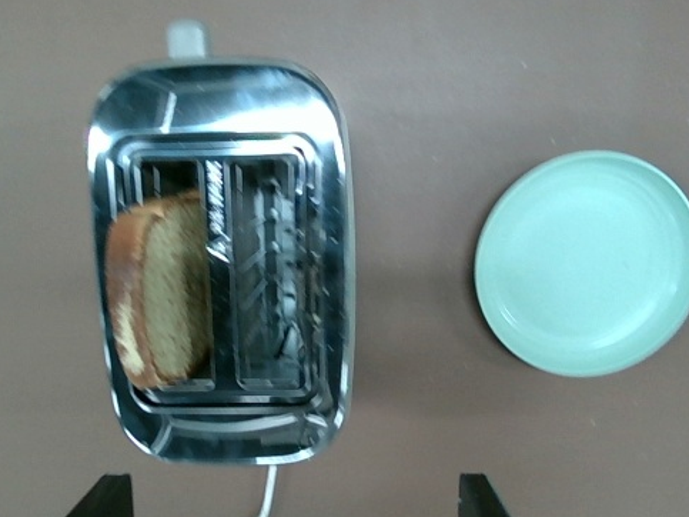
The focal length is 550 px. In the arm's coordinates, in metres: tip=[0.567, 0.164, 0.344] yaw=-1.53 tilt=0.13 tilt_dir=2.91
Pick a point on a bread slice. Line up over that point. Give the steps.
Bread slice: pixel (159, 280)
Where the gripper would land: (324, 319)
Error right in the picture ≈ -0.089 m
Error up in the picture ≈ 0.032 m
Picture right, in the arm's axes = (cos(yaw), sin(yaw)) = (cos(-1.53), sin(-1.53)) = (0.041, -0.999)
Picture up, in the arm's axes = (-sin(yaw), cos(yaw)) = (0.999, 0.041)
Move = error right × picture right + error up × picture up = -0.089 × (0.041, -0.999) + 0.032 × (0.999, 0.041) = (0.028, 0.090) m
Target = tip + move = (0.567, 0.164) + (0.028, 0.090) = (0.595, 0.254) m
Distance to move = √(0.028² + 0.090²) = 0.094 m
Lined up before moving (within 0.02 m)? 0.094 ≥ 0.02, so no
